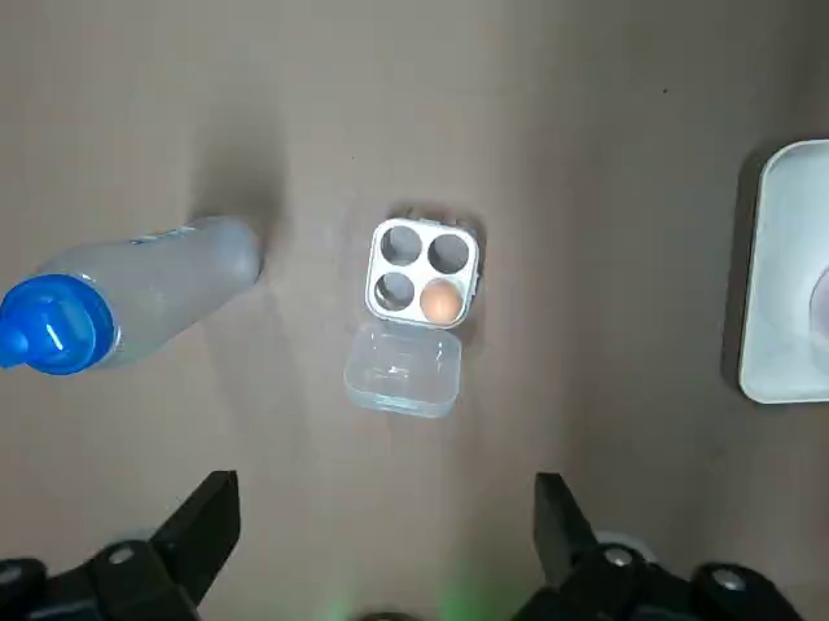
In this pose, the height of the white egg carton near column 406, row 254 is 1.3 in.
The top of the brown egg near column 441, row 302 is 2.3 in above the table.
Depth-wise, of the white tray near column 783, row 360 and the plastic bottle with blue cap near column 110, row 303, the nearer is the plastic bottle with blue cap.
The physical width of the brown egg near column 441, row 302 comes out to 1.5 in.
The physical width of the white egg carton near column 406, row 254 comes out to 4.2 in.
